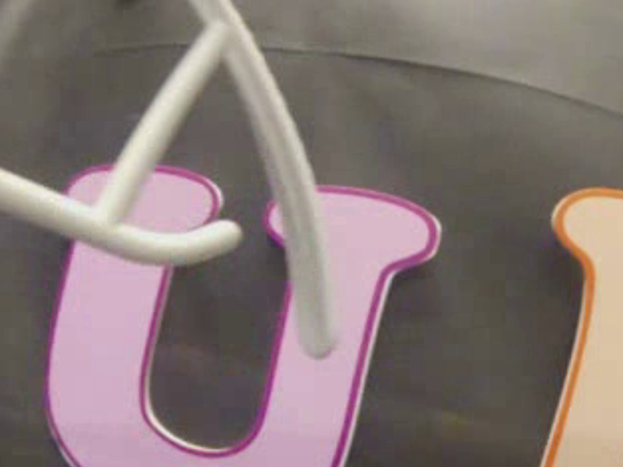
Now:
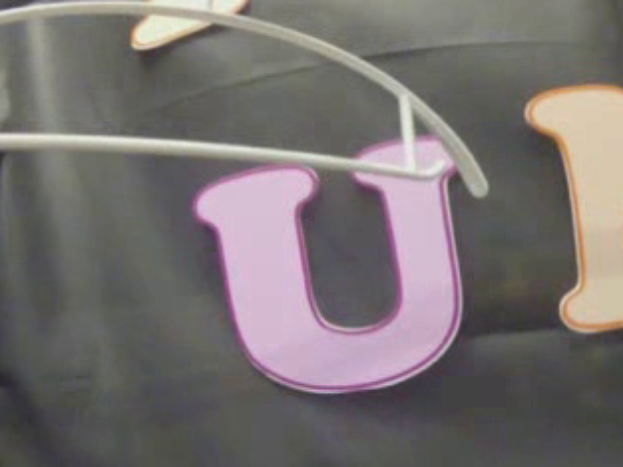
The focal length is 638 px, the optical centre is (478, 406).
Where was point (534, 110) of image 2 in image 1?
[571, 212]
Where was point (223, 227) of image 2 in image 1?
[81, 233]
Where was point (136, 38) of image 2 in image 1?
out of view
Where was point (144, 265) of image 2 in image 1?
out of view
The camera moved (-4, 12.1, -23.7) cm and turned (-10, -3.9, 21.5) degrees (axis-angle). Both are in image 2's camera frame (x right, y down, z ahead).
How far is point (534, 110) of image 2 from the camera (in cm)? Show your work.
Match in image 1: (571, 212)
Lens distortion: too large to triangulate
Depth by eye ≈ 58.8 cm
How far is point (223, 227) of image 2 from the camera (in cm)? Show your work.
Match in image 1: (81, 233)
Lens distortion: too large to triangulate
Depth by eye ≈ 63.1 cm
